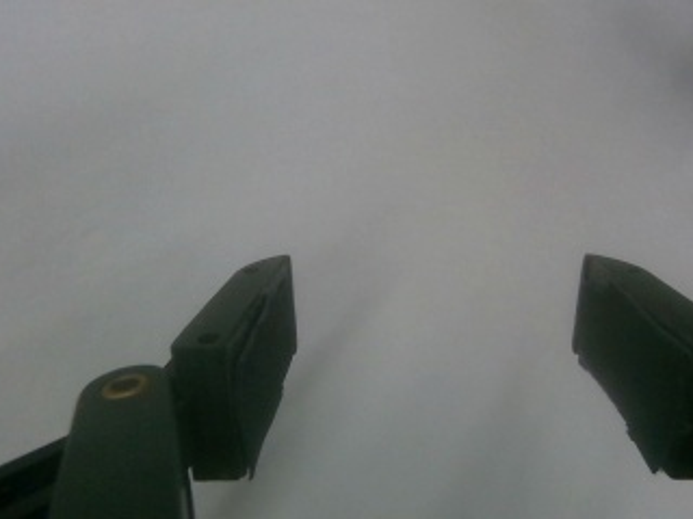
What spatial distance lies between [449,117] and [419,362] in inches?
4.89

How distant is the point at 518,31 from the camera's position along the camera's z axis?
27.6cm

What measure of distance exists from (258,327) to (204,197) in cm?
10.6

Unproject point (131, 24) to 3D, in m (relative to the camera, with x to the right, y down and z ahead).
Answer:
(-0.088, -0.097, 0.202)

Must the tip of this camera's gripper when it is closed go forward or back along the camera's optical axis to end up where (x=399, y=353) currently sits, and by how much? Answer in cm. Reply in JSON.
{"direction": "forward", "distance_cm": 5.3}

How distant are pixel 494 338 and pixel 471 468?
1.92 inches

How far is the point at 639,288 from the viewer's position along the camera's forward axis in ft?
0.263

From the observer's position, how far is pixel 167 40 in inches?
7.99

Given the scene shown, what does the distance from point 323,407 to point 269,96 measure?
0.130 m

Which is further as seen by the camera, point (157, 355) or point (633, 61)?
point (633, 61)

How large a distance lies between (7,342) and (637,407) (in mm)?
157

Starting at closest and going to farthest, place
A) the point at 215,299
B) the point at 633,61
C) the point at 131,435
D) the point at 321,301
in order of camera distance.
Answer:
the point at 131,435, the point at 215,299, the point at 321,301, the point at 633,61

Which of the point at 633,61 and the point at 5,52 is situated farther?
the point at 633,61

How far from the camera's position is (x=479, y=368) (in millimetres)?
170

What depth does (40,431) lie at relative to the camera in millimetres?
131

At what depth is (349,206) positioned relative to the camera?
188 mm

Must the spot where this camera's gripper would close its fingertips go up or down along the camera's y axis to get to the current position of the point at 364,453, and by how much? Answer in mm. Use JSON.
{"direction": "down", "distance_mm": 53}

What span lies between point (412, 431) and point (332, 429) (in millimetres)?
27

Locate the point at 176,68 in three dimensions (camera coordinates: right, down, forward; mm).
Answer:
(-69, -78, 197)

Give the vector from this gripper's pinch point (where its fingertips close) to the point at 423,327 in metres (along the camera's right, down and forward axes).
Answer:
(0.008, 0.018, 0.060)

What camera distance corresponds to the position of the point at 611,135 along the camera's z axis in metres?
0.255

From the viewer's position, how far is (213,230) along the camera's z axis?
169 millimetres

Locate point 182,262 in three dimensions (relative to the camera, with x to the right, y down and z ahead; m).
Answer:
(-0.054, 0.001, 0.161)

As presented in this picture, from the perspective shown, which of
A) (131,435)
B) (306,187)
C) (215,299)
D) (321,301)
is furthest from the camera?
(306,187)

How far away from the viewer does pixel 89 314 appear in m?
0.147

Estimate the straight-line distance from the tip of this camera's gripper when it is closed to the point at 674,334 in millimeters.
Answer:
54

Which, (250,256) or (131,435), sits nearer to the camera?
(131,435)
